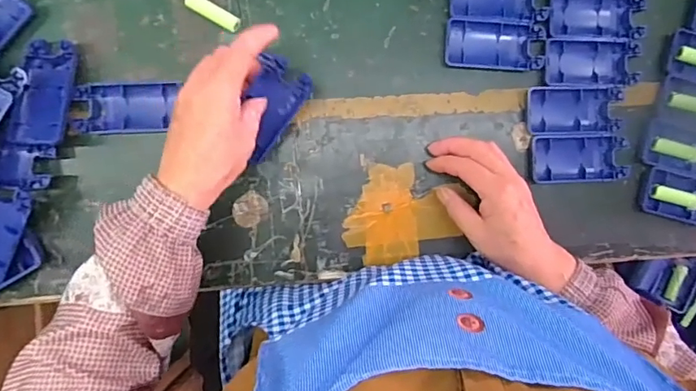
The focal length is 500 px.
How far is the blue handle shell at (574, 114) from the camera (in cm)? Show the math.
Endpoints: (526, 100), (621, 100)
Actual span ≈ 9.2 cm
Span in the image = 621 - 526 = 95 px
Depth = focal length · actual span / span in the image = 500 · 9.2 / 95 = 48.4 cm
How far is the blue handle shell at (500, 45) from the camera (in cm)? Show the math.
Endpoints: (444, 43), (543, 51)
Actual span ≈ 9.6 cm
Span in the image = √((543 - 444)² + (51 - 43)²) = 99 px
Depth = focal length · actual span / span in the image = 500 · 9.6 / 99 = 48.5 cm
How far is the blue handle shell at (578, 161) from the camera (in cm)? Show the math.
Endpoints: (529, 170), (626, 168)
Actual span ≈ 9.5 cm
Span in the image = √((626 - 529)² + (170 - 168)²) = 97 px
Depth = focal length · actual span / span in the image = 500 · 9.5 / 97 = 49.0 cm
